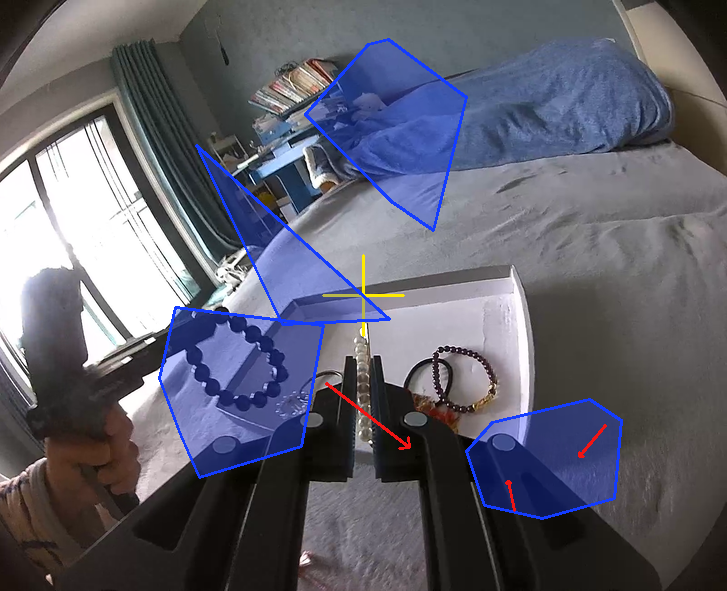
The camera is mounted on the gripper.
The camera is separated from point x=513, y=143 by 65.3 cm.
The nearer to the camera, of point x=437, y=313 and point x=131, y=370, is point x=131, y=370.
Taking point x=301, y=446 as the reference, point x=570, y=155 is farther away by 46.3 cm.
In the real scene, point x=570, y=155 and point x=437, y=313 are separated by 68.8 cm, point to point.
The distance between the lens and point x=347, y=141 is 103.6 cm.
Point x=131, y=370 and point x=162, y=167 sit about 207.8 cm from each other.
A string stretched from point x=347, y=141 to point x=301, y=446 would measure 119.2 cm.
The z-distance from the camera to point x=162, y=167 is 144.8 cm.
